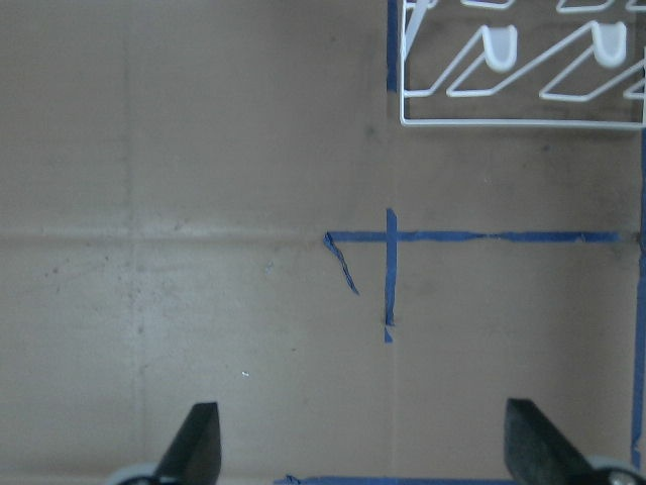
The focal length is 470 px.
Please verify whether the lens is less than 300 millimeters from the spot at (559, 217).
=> No.
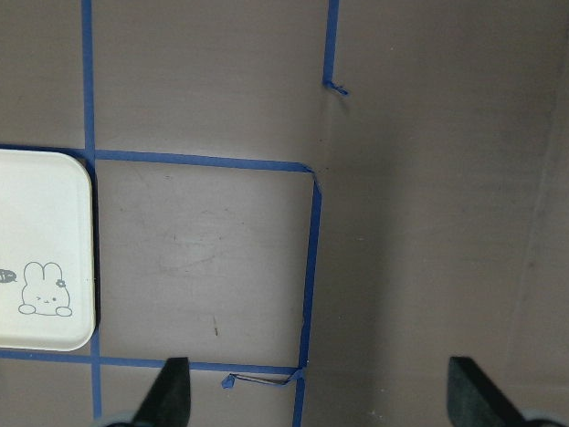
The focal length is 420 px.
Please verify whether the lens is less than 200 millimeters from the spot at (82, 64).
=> No.
